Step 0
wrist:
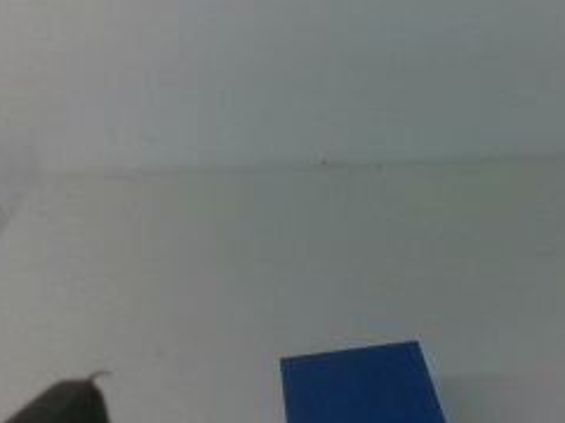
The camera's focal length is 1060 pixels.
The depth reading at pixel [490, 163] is 24.5 inches.
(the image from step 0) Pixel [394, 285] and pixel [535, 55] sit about 6.9 inches from each other.
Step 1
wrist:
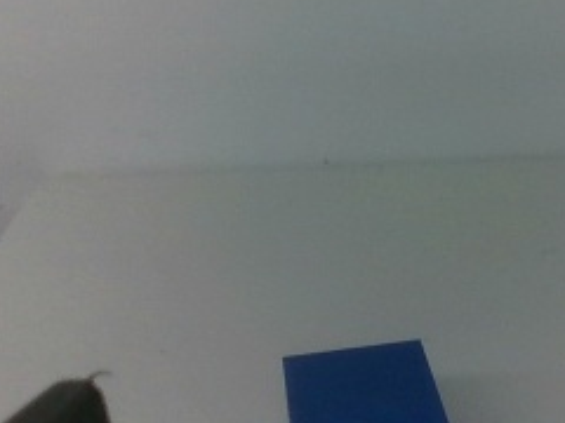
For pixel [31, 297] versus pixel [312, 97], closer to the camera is pixel [31, 297].
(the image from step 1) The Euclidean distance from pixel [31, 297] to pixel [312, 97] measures 7.6 inches.
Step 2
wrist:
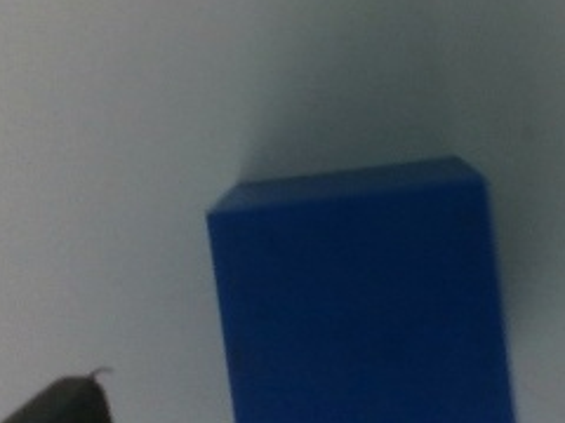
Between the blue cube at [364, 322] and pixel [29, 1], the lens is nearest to the blue cube at [364, 322].
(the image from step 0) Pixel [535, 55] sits 23.4 inches from the camera.
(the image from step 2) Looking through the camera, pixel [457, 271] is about 7.1 inches away.
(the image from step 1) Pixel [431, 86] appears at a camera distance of 23.9 inches.
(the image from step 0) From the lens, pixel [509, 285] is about 19.8 inches away.
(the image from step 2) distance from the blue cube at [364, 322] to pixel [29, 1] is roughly 4.0 inches
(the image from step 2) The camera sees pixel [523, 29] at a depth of 8.9 inches.
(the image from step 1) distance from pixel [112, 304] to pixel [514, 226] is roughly 8.2 inches
